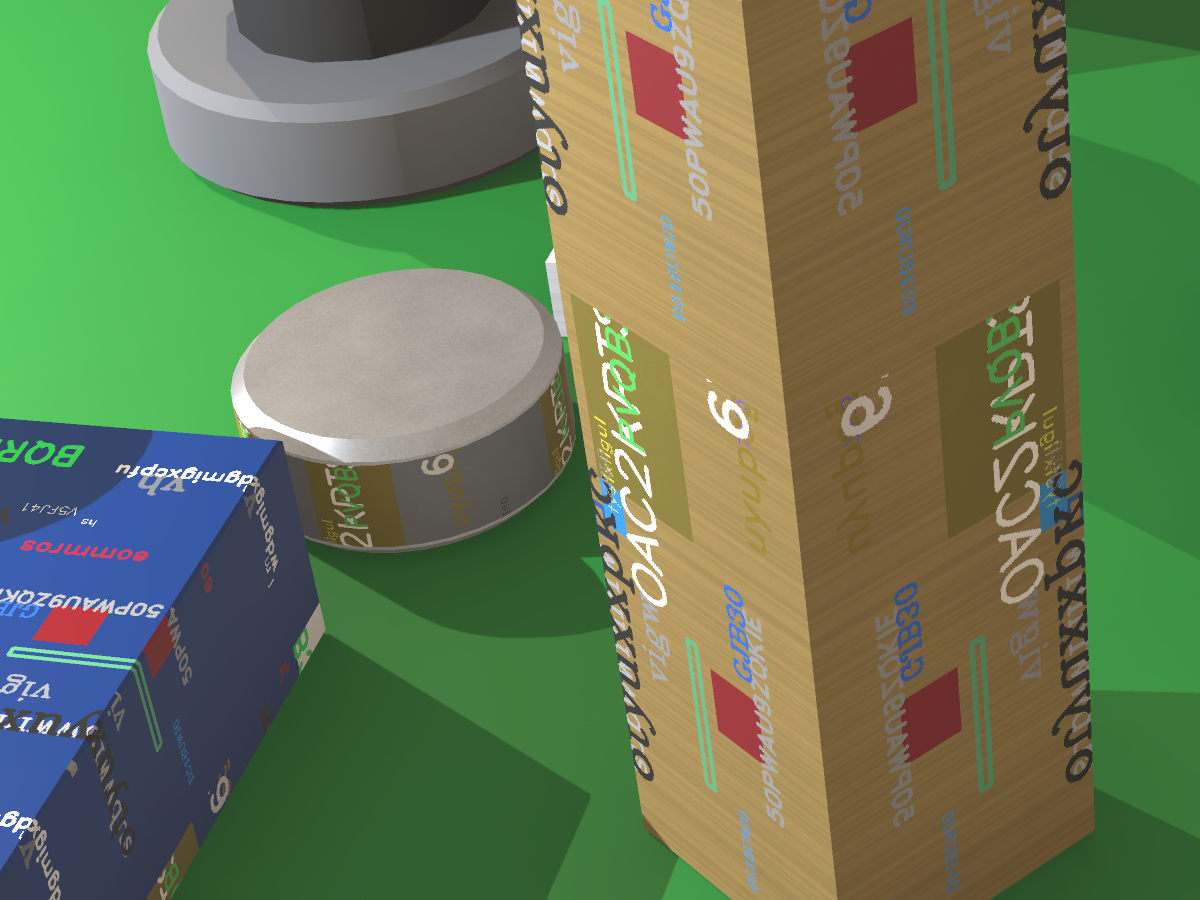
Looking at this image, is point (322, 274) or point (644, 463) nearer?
point (644, 463)

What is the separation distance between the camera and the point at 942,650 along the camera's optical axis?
0.567 meters

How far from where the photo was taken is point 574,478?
75.2cm

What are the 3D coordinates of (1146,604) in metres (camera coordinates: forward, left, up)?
(0.684, -0.127, -0.036)

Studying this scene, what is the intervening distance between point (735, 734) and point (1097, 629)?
13.0 cm

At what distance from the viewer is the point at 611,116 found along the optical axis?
51.6cm

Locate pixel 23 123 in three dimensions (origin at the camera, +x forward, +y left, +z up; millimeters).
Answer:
(948, 185, 105)

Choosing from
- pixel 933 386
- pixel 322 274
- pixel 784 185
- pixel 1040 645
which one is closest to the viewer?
pixel 784 185

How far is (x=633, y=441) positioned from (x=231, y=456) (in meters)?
0.145

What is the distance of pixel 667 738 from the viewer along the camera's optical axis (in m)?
0.612

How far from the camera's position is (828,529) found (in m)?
0.532

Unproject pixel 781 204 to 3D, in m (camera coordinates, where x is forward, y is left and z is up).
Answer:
(0.490, -0.030, 0.041)

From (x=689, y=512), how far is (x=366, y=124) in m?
0.329

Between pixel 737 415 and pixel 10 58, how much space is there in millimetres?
526

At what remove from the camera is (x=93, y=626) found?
63.1 cm

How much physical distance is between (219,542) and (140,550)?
17mm

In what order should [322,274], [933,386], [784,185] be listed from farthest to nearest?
1. [322,274]
2. [933,386]
3. [784,185]

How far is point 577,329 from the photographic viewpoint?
563 millimetres

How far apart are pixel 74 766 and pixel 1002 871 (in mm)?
191

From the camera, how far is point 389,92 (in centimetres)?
86.0

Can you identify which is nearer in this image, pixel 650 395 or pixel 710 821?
pixel 650 395

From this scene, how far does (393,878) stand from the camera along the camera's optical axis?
640 mm

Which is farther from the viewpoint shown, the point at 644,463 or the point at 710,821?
the point at 710,821
